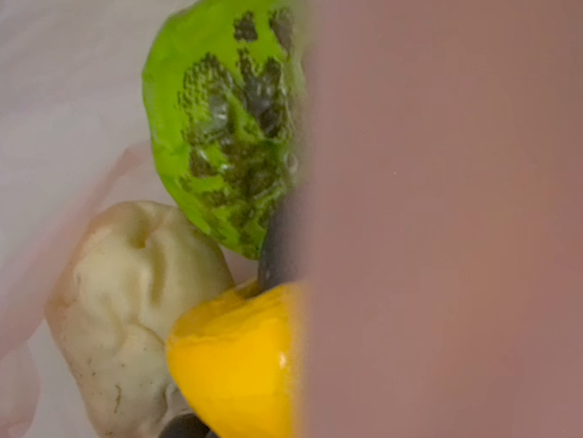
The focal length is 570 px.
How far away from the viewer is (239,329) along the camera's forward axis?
14.1cm

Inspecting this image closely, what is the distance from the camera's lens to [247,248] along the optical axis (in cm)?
18.3

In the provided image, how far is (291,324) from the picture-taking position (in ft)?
0.447

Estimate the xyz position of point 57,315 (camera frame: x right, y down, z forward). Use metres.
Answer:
(-0.077, 0.032, 0.200)

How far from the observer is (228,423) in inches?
5.51

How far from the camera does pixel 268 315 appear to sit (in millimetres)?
139

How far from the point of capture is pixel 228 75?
0.169 metres

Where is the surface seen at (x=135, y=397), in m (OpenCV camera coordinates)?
(-0.049, 0.054, 0.181)

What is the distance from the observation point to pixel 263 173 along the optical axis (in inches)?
6.75

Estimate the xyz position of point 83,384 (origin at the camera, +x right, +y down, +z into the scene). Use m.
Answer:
(-0.067, 0.052, 0.191)

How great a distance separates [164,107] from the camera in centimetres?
17.4

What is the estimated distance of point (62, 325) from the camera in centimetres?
19.7
